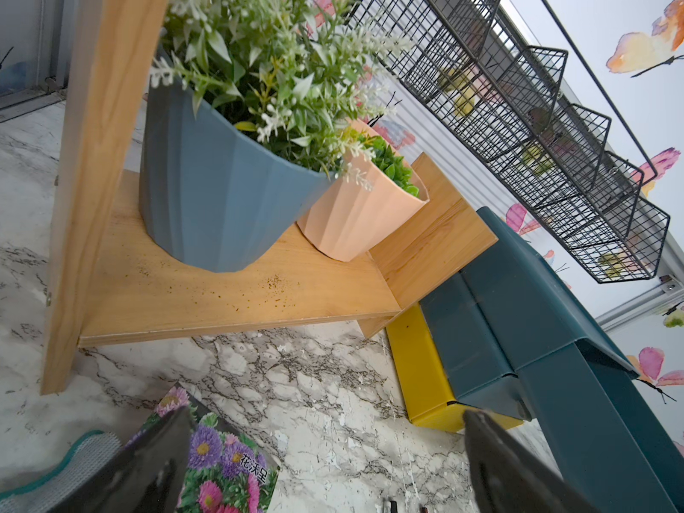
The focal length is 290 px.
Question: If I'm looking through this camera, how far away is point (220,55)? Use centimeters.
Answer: ~14.0cm

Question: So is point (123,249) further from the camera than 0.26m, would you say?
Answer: No

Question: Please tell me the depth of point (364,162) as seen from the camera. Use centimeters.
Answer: ~27.6cm

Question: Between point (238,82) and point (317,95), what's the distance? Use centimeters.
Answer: ~4.1cm

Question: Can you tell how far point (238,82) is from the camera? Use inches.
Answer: ~5.7in

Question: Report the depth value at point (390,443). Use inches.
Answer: ~13.6in

